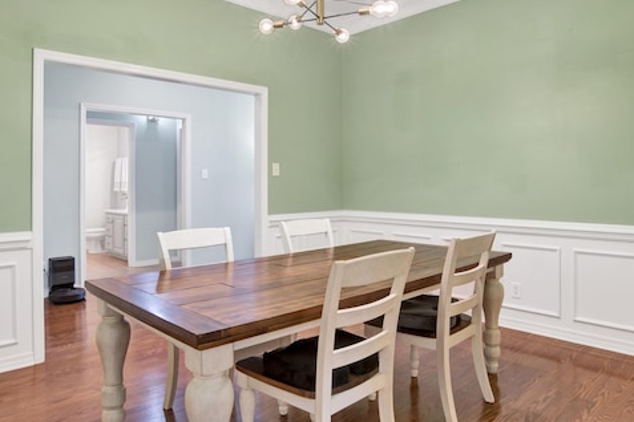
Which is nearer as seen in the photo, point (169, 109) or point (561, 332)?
point (561, 332)

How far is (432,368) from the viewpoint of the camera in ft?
8.87

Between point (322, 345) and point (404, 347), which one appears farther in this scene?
point (404, 347)

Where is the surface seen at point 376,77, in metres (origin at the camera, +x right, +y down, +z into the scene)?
(0.57, -1.28, 4.23)

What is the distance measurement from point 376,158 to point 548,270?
5.82 feet

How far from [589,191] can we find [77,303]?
4.43 metres

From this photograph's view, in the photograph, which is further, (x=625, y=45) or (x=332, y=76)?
(x=332, y=76)

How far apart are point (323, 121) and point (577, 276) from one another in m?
2.54

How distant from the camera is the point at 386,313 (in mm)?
1667

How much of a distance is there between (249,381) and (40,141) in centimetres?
212

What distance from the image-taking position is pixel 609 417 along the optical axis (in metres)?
2.16

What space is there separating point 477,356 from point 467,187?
1713mm

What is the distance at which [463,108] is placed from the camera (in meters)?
3.62

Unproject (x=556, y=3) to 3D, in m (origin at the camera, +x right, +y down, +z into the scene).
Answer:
(1.70, -1.48, 3.10)

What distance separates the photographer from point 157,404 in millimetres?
2318

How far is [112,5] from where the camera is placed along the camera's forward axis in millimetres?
2999

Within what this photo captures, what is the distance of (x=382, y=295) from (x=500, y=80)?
2465 mm

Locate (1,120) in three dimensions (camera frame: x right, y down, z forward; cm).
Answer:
(-187, -54, 265)

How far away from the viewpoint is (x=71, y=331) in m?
3.48

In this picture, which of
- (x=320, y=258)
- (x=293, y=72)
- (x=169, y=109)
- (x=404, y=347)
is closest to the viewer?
(x=320, y=258)

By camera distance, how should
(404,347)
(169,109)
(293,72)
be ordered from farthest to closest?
(169,109), (293,72), (404,347)

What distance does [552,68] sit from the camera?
3135mm

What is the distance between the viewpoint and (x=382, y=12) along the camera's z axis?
217 cm
